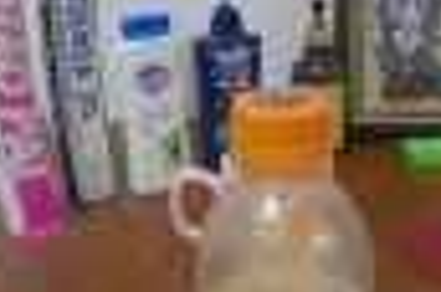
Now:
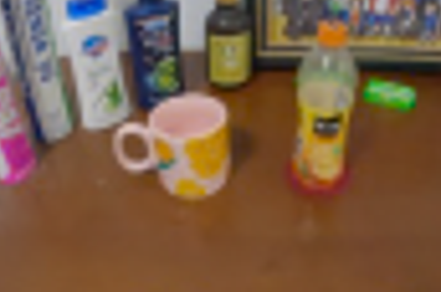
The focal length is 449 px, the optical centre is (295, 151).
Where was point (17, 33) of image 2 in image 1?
[56, 48]
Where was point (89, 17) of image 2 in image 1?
[148, 40]
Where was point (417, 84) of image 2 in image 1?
out of view
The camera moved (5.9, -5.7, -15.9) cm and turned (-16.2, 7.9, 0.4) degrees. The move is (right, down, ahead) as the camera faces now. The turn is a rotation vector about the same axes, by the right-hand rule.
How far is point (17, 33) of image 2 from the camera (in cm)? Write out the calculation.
In image 1: (56, 48)
Lens distortion: too large to triangulate
Depth by eye ≈ 49.3 cm
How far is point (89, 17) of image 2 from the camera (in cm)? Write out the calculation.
In image 1: (148, 40)
Lens distortion: too large to triangulate
Depth by eye ≈ 53.9 cm
